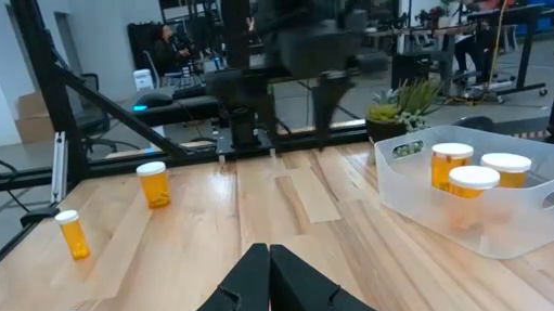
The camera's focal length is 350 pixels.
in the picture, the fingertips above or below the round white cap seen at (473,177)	below
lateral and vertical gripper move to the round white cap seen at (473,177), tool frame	right: 23.1 centimeters, down: 5.2 centimeters
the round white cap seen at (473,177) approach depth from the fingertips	24.8 centimeters
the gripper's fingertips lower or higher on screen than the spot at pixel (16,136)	lower
